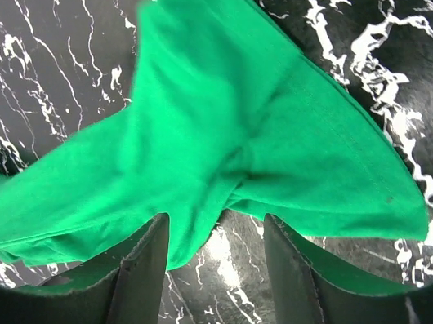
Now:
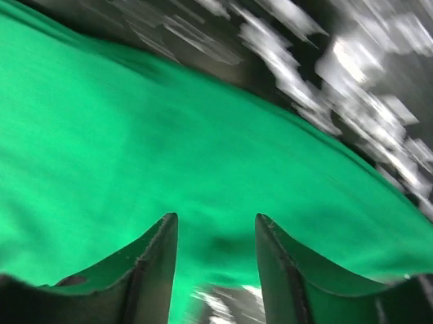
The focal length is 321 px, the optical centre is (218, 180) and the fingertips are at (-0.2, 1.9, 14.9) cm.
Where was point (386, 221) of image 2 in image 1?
[382, 175]
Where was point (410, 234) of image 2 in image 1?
[400, 192]
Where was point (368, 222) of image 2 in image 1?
[368, 174]
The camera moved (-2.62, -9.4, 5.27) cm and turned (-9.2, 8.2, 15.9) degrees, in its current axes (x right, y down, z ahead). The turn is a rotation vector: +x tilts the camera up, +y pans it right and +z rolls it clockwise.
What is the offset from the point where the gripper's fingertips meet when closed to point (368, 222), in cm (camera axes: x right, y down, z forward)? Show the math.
Same point in image 1: (368, 174)
Lens distortion: small
With the camera's turn undone = (368, 174) rotated by (9.2, -8.2, -15.9) degrees = (305, 90)
Shift in y = 90 - 222 = -132 px
Pixels from centre = 90 - 180 = -90 px
Depth = (focal length * move down - pixels from centre * move ahead) / shift = (321 * (-9.4) - (-90) * 5.27) / (-132) = (-3017.4 - (-474.3)) / (-132) = -2543.1 / (-132) = 19.3 cm
Right of the camera = (x - centre x) * depth / focal length = (368 - 218) * 19.3 / 321 = 9.0 cm
Down from the camera = (y - centre y) * depth / focal length = (222 - 180) * 19.3 / 321 = 2.5 cm
Offset = (right, down, depth) - fingertips = (9.0, 2.5, 19.3) - (-0.2, 1.9, 14.9) = (9.2, 0.6, 4.4) cm
Would the fingertips close on that exact spot? no
